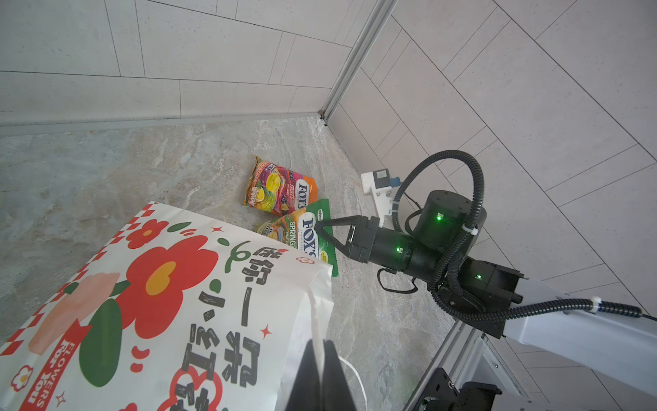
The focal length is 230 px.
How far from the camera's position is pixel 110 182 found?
394mm

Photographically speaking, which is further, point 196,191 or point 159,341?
point 196,191

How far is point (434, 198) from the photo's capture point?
12.71 inches

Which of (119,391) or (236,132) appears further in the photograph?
(236,132)

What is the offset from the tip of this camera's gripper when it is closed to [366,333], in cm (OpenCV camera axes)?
(10.3, 18.0, 39.4)

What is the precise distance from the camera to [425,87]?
1.925 ft

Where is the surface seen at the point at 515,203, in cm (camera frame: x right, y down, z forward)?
(44.8, -3.0, 52.0)

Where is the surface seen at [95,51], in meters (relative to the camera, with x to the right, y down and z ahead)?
(-0.365, -0.257, 0.377)

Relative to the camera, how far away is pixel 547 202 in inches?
18.92

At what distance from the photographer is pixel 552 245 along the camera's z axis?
0.49 metres

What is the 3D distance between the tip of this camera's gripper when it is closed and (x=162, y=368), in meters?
0.09

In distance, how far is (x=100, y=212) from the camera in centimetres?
36.6

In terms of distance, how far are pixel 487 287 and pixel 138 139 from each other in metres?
0.64

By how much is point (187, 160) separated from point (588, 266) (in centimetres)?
84.9

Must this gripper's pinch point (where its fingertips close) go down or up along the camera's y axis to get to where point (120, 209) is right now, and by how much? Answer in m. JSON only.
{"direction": "up", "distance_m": 0.065}

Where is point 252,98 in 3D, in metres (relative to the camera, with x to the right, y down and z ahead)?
(-0.177, -0.299, 0.614)

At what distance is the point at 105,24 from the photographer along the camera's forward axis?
1.177ft

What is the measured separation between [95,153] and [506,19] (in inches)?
31.79

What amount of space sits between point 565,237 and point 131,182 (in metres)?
0.86

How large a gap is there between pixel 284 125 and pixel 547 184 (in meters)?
0.65

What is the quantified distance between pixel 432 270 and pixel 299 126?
560 mm

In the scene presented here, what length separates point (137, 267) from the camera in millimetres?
151

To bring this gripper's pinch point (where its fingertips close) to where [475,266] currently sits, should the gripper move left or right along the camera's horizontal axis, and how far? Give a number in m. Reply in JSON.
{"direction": "right", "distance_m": 0.222}

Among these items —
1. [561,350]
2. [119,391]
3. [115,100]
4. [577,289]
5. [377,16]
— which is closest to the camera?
[119,391]

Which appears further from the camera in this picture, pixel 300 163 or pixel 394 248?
pixel 300 163

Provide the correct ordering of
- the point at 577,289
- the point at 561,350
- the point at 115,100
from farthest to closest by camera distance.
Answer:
1. the point at 577,289
2. the point at 115,100
3. the point at 561,350

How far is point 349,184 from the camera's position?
69.9cm
